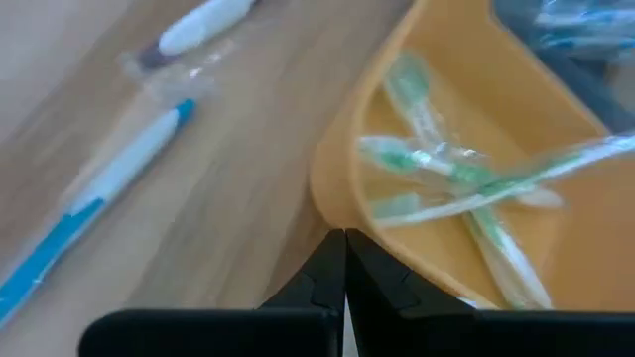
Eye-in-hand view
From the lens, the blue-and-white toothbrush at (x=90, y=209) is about 5.2in away.
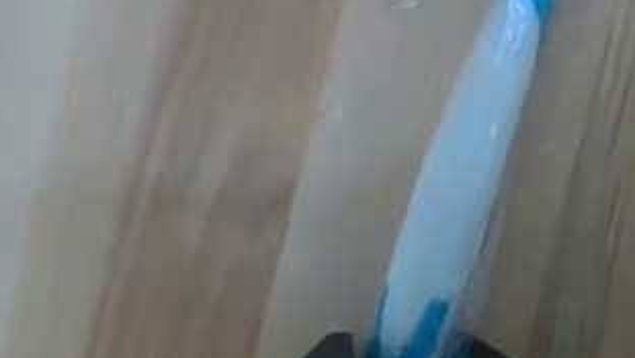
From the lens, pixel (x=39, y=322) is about 4.5in away.
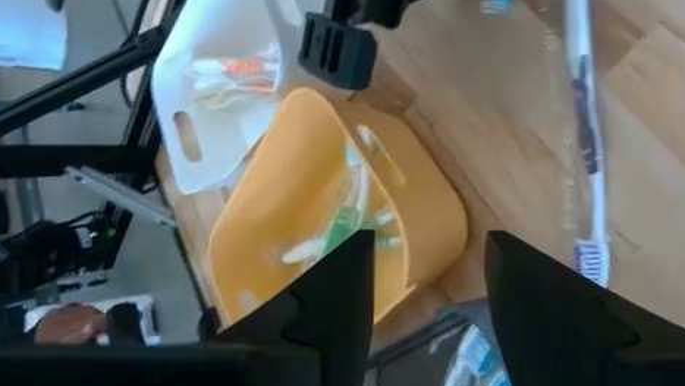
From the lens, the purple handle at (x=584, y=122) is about 9.5in away.
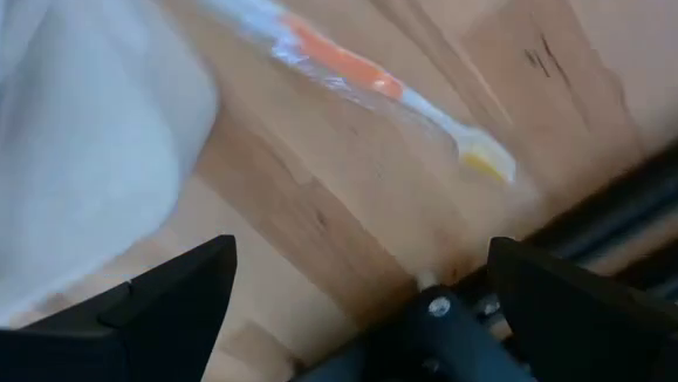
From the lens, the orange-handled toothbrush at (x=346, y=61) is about 6.6in away.
